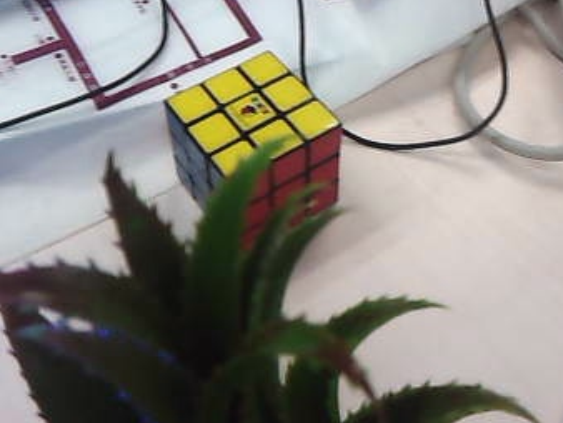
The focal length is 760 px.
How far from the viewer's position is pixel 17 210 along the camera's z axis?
14.30 inches

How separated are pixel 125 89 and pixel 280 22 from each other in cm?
9.2

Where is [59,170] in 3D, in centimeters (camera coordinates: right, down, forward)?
(-11.0, -2.0, 37.3)

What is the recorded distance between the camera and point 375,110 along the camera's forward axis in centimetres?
40.3

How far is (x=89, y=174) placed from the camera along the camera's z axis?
375 mm

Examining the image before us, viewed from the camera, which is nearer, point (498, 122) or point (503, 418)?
point (503, 418)

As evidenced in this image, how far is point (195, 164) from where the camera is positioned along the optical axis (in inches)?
13.13

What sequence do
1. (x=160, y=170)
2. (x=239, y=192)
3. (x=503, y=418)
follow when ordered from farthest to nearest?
1. (x=160, y=170)
2. (x=503, y=418)
3. (x=239, y=192)

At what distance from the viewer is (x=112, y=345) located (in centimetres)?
8.5

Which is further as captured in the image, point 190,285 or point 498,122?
point 498,122

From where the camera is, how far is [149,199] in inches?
14.66

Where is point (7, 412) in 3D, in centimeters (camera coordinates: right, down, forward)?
(-10.9, 7.9, 31.0)

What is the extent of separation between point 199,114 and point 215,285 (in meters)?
0.24

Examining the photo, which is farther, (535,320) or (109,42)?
(109,42)

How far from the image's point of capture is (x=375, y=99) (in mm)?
408

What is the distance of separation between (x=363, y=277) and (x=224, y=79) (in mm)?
109

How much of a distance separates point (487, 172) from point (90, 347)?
1.056 ft

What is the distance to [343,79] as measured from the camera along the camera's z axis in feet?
1.29

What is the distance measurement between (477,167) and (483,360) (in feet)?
0.34

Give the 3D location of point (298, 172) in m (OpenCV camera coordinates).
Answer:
(0.008, -0.017, 0.328)

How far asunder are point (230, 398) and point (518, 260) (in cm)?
28.6

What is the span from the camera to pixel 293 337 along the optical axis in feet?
0.29

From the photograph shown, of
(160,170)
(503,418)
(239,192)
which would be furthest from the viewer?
(160,170)
